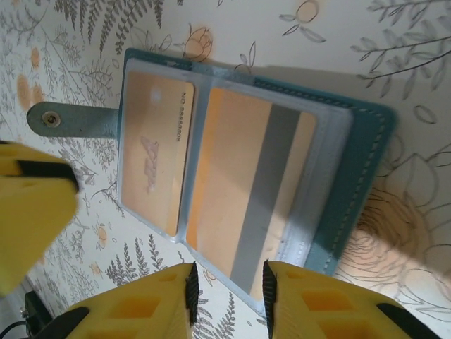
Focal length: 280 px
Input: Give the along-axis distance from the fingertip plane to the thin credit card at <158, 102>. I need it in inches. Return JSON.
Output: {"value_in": 3.1}
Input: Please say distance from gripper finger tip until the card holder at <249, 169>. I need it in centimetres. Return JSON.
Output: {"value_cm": 4.3}
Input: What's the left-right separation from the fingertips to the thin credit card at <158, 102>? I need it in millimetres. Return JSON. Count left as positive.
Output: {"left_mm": 37}
